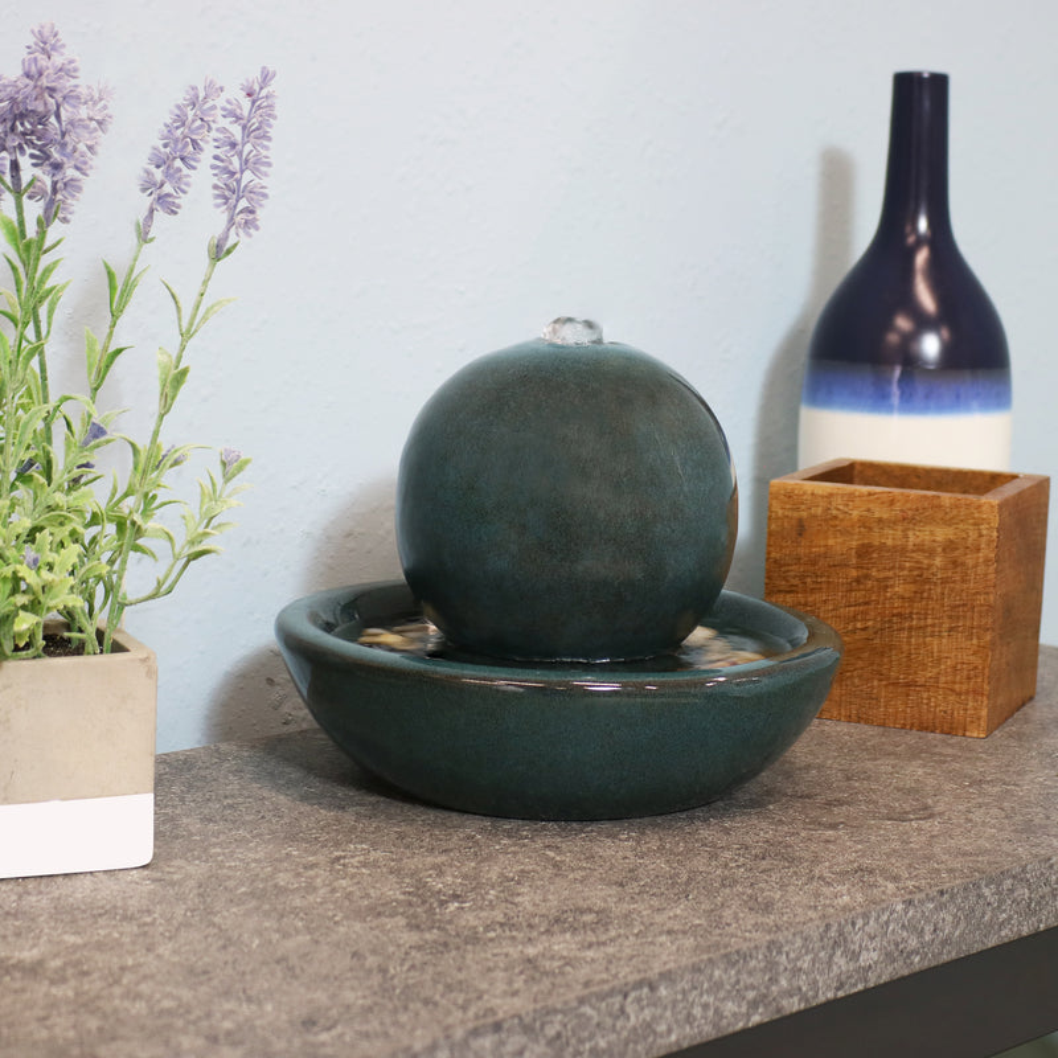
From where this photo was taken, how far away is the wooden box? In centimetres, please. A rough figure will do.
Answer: 88 cm
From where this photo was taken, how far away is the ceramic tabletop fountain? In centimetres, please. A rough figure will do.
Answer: 75 cm
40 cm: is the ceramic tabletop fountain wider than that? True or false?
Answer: False
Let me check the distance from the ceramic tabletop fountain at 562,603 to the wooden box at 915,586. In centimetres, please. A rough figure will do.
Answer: 19 cm
